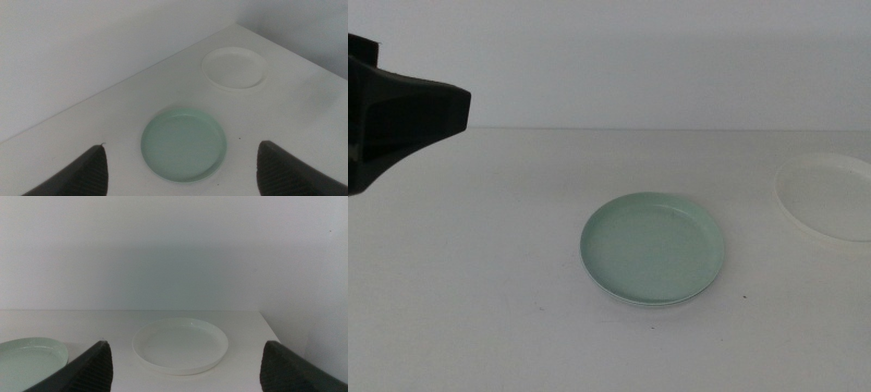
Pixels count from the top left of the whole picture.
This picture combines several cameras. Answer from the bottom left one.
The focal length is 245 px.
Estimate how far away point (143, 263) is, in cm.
61.7
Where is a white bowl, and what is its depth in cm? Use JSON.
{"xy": [180, 345], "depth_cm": 49.9}
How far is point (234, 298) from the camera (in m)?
0.645
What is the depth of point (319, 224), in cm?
57.2
